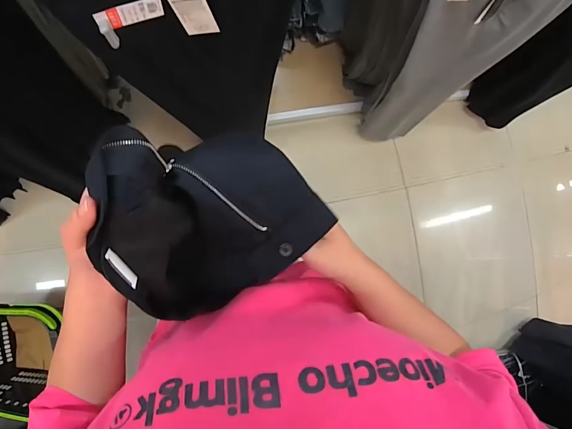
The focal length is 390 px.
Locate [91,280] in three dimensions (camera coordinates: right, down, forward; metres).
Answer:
(-0.157, 0.056, 0.287)

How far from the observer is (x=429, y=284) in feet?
4.909

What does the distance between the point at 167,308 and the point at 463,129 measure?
1551 millimetres

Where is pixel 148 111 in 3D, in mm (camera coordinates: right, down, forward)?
(-563, -423, 1501)

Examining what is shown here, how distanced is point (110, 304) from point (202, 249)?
0.345 ft

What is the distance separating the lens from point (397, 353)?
0.893 feet

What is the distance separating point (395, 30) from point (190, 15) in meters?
0.553

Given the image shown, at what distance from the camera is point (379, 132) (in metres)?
1.329

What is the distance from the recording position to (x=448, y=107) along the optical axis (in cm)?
153.9

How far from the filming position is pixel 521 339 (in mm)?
1473

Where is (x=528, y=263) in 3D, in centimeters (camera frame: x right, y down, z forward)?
(117.3, 25.1, 160.8)

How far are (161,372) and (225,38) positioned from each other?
485 mm

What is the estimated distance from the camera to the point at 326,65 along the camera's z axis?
57.53 inches

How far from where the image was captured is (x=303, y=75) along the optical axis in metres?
1.516

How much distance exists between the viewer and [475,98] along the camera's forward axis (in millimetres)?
1512

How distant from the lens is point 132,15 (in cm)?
43.3
